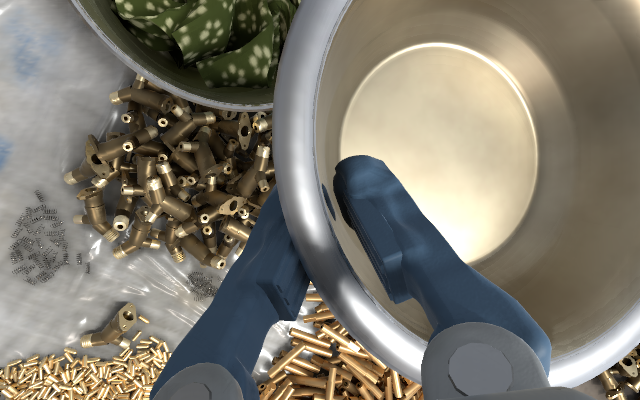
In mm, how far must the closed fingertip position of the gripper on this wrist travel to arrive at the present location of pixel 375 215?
29

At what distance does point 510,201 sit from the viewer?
16.5 centimetres

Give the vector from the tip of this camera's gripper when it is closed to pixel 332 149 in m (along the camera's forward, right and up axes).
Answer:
(0.017, 0.000, 0.015)

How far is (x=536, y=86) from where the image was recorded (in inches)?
6.37

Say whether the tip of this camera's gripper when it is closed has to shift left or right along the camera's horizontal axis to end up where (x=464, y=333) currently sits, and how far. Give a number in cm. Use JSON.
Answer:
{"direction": "right", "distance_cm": 1.9}

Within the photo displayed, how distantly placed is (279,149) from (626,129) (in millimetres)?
135

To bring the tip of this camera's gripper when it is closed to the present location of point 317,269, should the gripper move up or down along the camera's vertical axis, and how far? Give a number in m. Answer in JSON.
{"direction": "down", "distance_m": 0.020}

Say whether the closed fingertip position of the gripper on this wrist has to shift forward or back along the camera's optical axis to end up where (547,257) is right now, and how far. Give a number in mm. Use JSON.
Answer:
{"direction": "forward", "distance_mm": 31}

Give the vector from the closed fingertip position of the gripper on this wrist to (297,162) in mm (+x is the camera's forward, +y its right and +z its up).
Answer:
(-27, -10, 6)

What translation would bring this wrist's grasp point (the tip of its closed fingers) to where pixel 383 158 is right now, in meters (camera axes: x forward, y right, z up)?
(0.027, 0.020, 0.013)

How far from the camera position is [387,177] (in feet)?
0.342

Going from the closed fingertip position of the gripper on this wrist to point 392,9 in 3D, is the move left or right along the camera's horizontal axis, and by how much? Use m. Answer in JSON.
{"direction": "right", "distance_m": 0.020}

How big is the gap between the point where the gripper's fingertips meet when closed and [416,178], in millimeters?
45

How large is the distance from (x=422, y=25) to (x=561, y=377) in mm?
126

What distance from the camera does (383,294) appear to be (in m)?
0.119

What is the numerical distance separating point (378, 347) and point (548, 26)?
0.132 m

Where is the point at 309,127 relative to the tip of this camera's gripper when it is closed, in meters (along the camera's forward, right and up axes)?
(-0.026, -0.007, 0.015)

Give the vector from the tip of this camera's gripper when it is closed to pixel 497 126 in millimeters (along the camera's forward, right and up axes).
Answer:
(40, 69, 27)

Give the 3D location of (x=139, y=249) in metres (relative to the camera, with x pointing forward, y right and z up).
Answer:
(0.328, -0.150, -0.041)

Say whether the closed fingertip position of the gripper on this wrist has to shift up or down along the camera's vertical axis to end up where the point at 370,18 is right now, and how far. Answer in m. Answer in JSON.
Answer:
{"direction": "up", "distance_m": 0.054}
